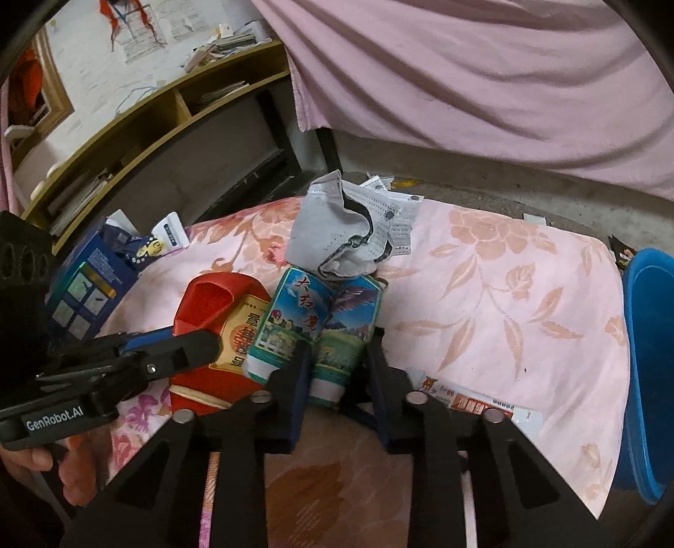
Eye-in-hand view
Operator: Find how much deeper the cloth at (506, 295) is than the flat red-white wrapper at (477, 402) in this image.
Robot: The cloth at (506, 295) is farther from the camera than the flat red-white wrapper at (477, 402) by 24 mm.
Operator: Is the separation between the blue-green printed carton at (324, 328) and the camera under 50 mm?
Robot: No
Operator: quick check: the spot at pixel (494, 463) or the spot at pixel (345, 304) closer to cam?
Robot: When the spot at pixel (494, 463) and the spot at pixel (345, 304) are compared by distance to the camera, the closer is the spot at pixel (494, 463).
